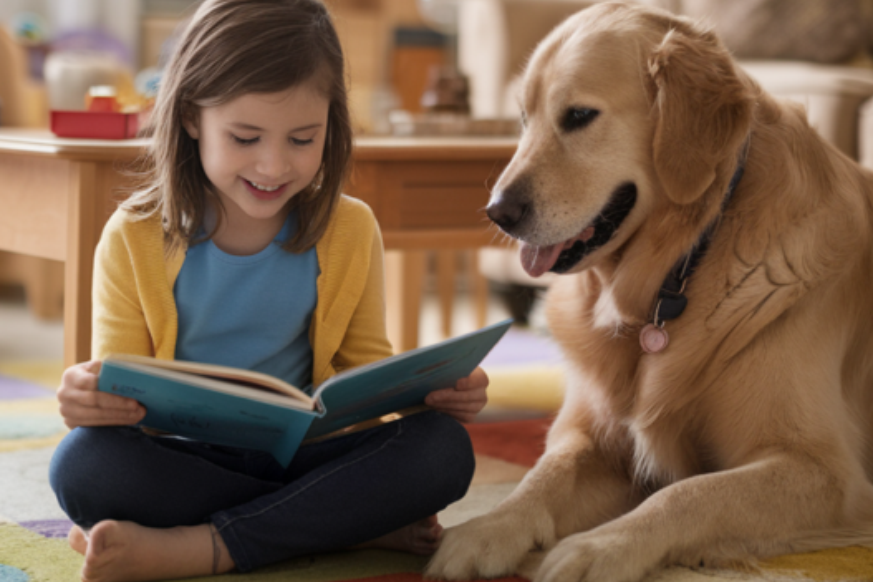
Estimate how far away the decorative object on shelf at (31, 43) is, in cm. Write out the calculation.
Edge pixels: (14, 16), (43, 76)
Physical size ≈ 19.3 cm
Apparent size = √((43 − 14)² + (76 − 16)²) = 67 px
Focal length ≈ 1410 px
Distance from the camera = focal length × physical size / apparent size = 1410 × 19.3 / 67 = 406.2 cm
